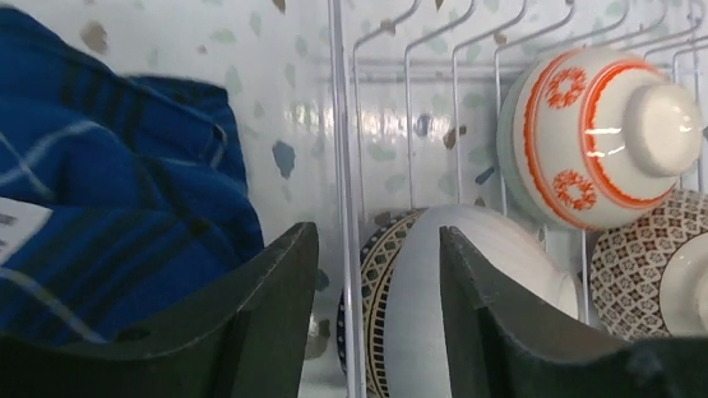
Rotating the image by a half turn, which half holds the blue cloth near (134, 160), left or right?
right
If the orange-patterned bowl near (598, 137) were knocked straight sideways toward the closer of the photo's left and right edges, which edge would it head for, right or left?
right
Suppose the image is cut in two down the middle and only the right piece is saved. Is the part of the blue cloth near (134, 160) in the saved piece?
no
